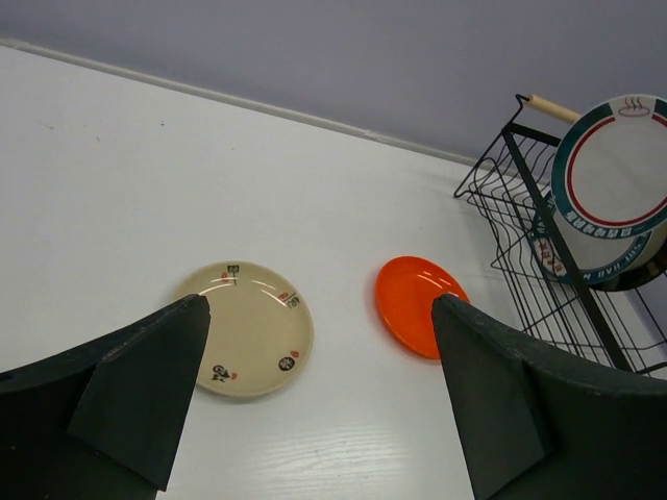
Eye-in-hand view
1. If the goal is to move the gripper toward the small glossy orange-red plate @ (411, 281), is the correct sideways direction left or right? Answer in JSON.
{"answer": "right"}
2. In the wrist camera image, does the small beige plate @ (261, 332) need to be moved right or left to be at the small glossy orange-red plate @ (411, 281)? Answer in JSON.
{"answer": "right"}
